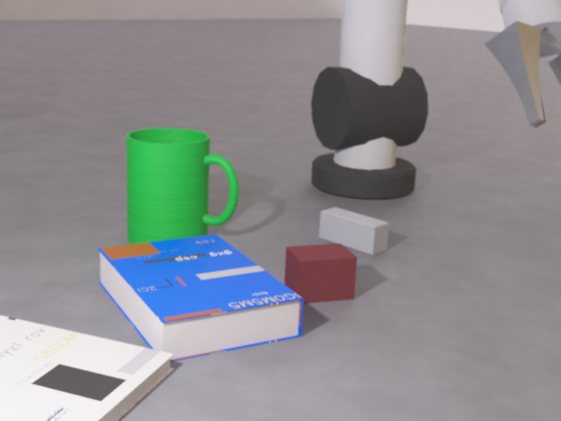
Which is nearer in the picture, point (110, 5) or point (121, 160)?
point (121, 160)

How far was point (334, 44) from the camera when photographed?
11.755 feet

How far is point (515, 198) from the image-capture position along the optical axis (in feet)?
3.523

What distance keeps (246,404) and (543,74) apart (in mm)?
2450

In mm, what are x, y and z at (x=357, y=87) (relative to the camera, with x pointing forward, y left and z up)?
(1003, -98, 157)

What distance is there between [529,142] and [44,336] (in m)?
1.124

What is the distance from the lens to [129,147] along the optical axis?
0.798 metres

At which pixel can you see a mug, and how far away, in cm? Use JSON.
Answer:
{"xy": [172, 185], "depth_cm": 78.9}

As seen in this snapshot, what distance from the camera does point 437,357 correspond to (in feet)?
1.980

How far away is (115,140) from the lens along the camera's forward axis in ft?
4.343

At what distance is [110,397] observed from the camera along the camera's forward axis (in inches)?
19.72

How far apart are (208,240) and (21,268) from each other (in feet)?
0.585

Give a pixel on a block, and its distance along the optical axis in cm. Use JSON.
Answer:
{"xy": [321, 272], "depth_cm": 68.8}

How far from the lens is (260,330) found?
0.610 meters

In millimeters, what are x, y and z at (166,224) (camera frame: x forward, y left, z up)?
(800, 116, -15)

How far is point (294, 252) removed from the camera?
0.700m

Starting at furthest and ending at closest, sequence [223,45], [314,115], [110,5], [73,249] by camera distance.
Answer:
[110,5], [223,45], [314,115], [73,249]

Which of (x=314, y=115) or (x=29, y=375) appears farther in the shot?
(x=314, y=115)

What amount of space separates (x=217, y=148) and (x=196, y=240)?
574 mm
